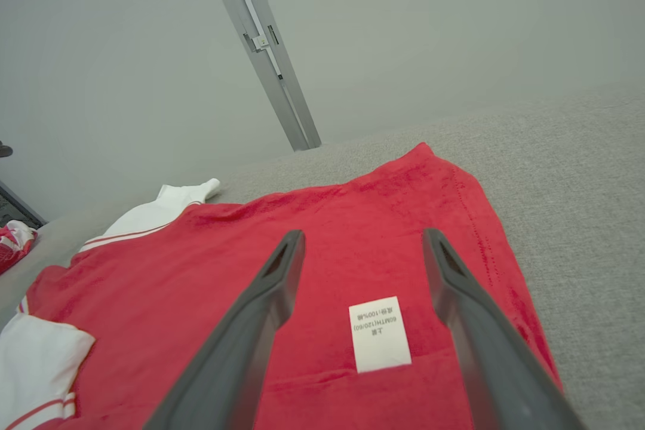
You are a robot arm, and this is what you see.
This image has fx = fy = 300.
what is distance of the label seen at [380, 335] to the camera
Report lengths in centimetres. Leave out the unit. 14.8
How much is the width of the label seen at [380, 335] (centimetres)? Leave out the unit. 2.7
